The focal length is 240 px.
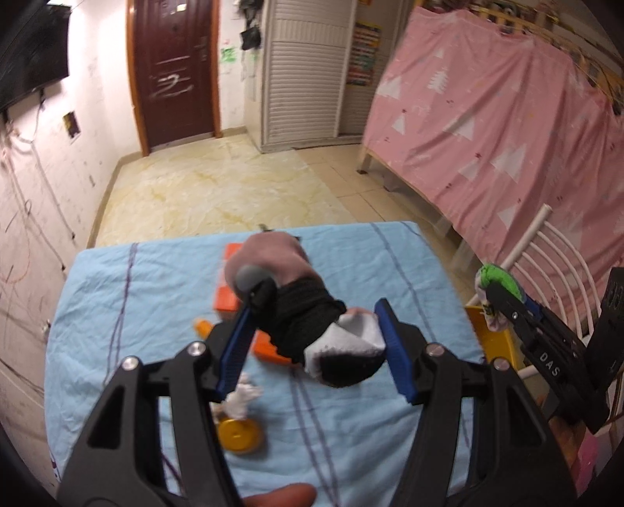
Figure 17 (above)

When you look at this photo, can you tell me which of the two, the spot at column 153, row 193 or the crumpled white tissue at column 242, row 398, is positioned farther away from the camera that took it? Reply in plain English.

As for the spot at column 153, row 193 and the crumpled white tissue at column 242, row 398, the farther away is the spot at column 153, row 193.

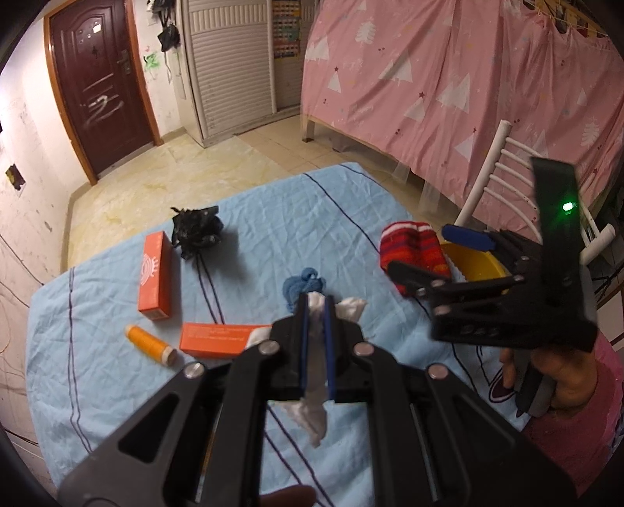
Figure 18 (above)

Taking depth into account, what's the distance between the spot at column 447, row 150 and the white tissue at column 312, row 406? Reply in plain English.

The segment joining the spot at column 447, row 150 and the white tissue at column 312, row 406 has a length of 132.2 centimetres.

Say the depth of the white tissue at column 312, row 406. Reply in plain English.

The distance between the camera and the white tissue at column 312, row 406 comes out to 9.5 centimetres.

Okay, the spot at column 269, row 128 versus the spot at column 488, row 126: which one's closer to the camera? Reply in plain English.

In the comparison between the spot at column 269, row 128 and the spot at column 488, row 126, the closer to the camera is the spot at column 488, row 126.

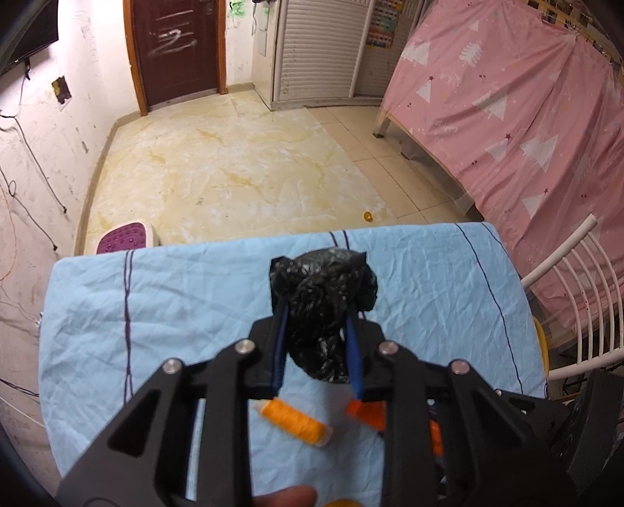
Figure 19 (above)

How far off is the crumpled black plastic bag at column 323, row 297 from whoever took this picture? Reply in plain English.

The crumpled black plastic bag at column 323, row 297 lies at roughly 10.1 centimetres from the camera.

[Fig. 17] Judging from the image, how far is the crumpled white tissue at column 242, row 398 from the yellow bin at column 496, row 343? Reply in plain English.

The vector from the crumpled white tissue at column 242, row 398 to the yellow bin at column 496, row 343 has a length of 52.0 centimetres.

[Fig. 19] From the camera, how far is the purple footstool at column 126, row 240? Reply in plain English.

In camera coordinates, the purple footstool at column 126, row 240 has a depth of 85.5 centimetres.

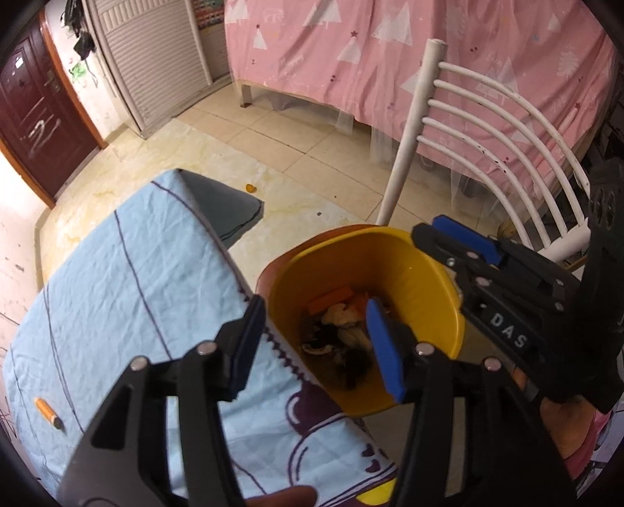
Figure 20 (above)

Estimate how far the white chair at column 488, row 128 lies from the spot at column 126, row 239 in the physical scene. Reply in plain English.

The distance from the spot at column 126, row 239 to the white chair at column 488, row 128 is 47.1 centimetres.

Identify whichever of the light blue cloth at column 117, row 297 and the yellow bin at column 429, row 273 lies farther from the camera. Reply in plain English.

Seen from the camera, of the light blue cloth at column 117, row 297 and the yellow bin at column 429, row 273 the further one is the yellow bin.

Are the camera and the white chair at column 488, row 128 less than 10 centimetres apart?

nope

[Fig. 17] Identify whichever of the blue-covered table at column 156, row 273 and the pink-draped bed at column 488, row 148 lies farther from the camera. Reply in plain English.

Between the blue-covered table at column 156, row 273 and the pink-draped bed at column 488, row 148, the object deeper in the scene is the pink-draped bed.

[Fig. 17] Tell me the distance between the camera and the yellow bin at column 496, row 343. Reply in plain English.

In camera coordinates, the yellow bin at column 496, row 343 has a depth of 38.9 centimetres.

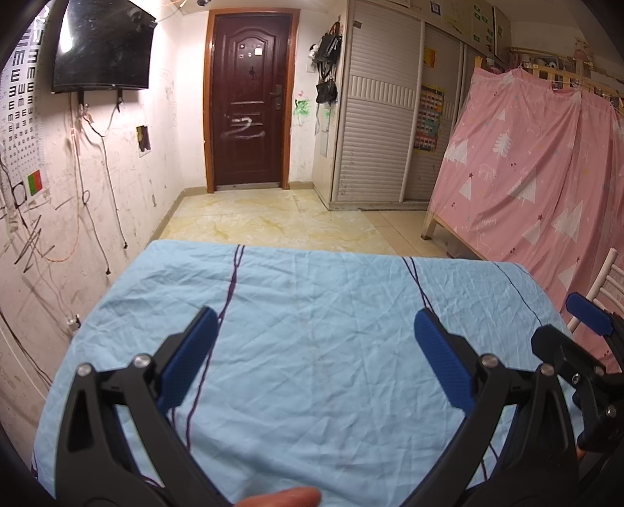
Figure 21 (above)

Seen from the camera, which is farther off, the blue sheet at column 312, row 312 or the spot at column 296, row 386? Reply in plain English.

Of the pair the blue sheet at column 312, row 312 and the spot at column 296, row 386, the one farther out is the blue sheet at column 312, row 312.

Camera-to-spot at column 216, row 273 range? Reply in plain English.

The range from the camera to the spot at column 216, row 273 is 23.8 centimetres.

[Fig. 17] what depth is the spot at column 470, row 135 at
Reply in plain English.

The distance between the lens and the spot at column 470, row 135 is 106.1 centimetres.

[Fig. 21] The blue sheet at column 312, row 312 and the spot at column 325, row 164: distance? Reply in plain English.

The actual distance between the blue sheet at column 312, row 312 and the spot at column 325, row 164 is close to 212.2 centimetres.

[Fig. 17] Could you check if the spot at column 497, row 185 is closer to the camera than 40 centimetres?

nope

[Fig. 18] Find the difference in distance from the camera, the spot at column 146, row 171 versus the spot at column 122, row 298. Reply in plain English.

The distance from the camera to the spot at column 146, row 171 minus the distance to the spot at column 122, row 298 comes out to 146.0 centimetres.

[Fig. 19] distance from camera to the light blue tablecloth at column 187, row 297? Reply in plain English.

The light blue tablecloth at column 187, row 297 appears at a camera distance of 17.5 centimetres.

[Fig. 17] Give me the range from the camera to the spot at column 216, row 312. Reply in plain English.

The camera is separated from the spot at column 216, row 312 by 22.9 centimetres.

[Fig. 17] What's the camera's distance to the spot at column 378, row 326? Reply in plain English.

Measured from the camera, the spot at column 378, row 326 is 9.7 centimetres away.

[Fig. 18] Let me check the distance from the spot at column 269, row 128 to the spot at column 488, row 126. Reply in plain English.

A string stretched from the spot at column 269, row 128 to the spot at column 488, row 126 would measure 182.7 centimetres.

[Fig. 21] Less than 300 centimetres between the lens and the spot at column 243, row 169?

yep

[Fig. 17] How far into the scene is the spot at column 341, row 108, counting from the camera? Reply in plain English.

The distance from the camera to the spot at column 341, row 108 is 205.2 centimetres.

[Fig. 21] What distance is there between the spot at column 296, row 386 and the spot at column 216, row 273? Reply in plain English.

The spot at column 216, row 273 lies at a distance from the spot at column 296, row 386 of about 14.5 centimetres.

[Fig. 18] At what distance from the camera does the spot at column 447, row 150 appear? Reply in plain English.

The spot at column 447, row 150 sits 105.6 centimetres from the camera.

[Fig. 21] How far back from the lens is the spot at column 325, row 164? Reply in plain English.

The depth of the spot at column 325, row 164 is 216.2 centimetres.

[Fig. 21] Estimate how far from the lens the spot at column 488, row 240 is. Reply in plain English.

Looking through the camera, the spot at column 488, row 240 is about 124.9 centimetres away.

